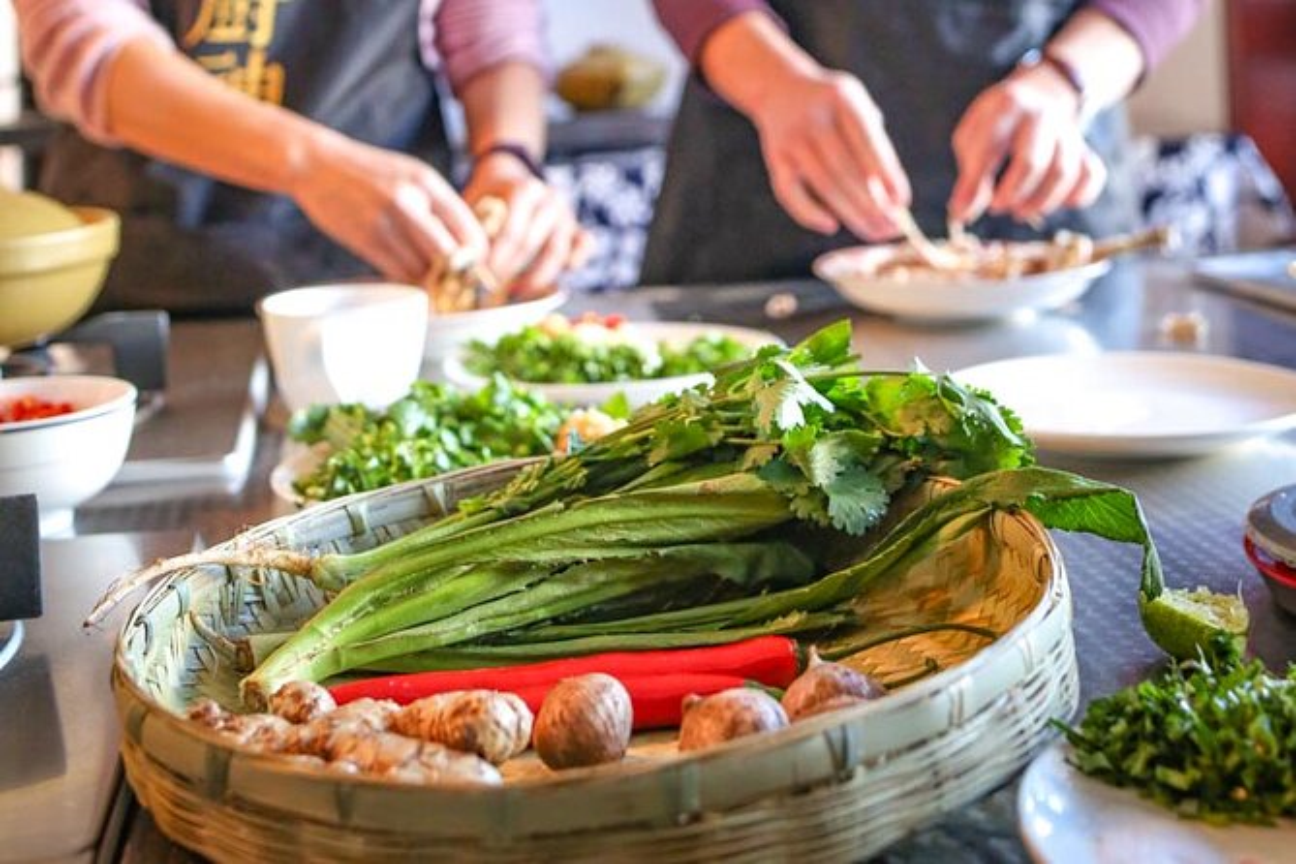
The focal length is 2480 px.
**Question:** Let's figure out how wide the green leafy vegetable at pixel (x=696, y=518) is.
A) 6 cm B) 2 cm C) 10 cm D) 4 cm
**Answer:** C) 10 cm

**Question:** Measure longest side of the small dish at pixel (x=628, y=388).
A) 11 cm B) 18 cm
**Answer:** B) 18 cm

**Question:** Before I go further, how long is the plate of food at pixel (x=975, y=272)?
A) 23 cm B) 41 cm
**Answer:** A) 23 cm

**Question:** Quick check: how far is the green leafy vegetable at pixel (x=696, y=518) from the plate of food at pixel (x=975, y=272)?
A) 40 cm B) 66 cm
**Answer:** B) 66 cm

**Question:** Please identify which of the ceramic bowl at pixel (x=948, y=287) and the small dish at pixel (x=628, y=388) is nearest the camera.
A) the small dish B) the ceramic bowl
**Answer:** A) the small dish

